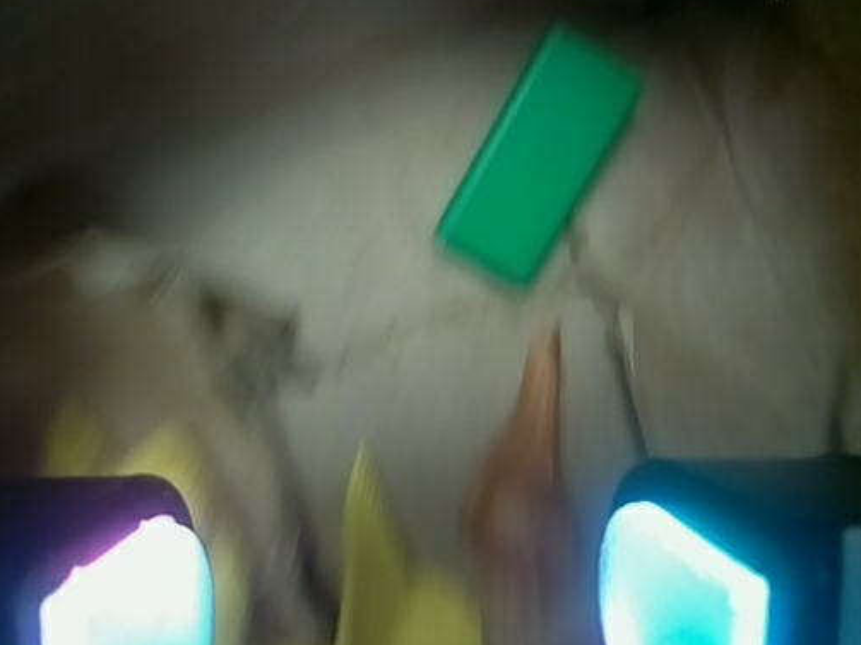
<question>How wide must the gripper open to fit around the green block?
A: 1.3 inches
B: 0.8 inches</question>
<answer>A</answer>
<question>how long the green block in real life
A: 5.0 inches
B: 0.9 inches
C: 2.8 inches
D: 1.6 inches</question>
<answer>C</answer>
<question>Guess how far the green block is from the lens.
A: 3.9 inches
B: 6.2 inches</question>
<answer>B</answer>
